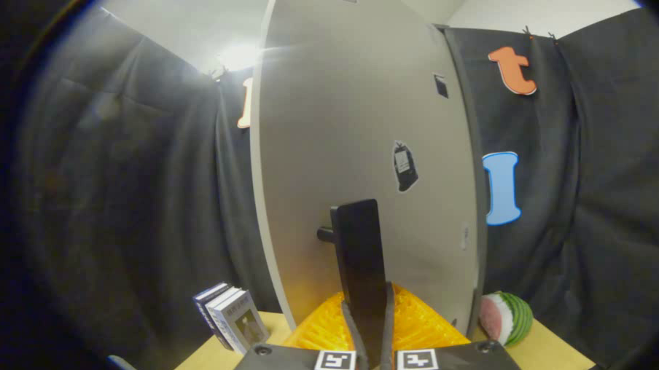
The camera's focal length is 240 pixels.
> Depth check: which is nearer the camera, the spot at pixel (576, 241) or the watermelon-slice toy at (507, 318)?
the watermelon-slice toy at (507, 318)
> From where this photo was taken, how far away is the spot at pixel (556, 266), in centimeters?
63.6cm
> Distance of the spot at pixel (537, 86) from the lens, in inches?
24.2in
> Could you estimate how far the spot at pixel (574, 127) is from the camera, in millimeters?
570mm
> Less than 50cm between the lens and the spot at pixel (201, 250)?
no
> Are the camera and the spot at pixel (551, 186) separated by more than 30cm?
yes
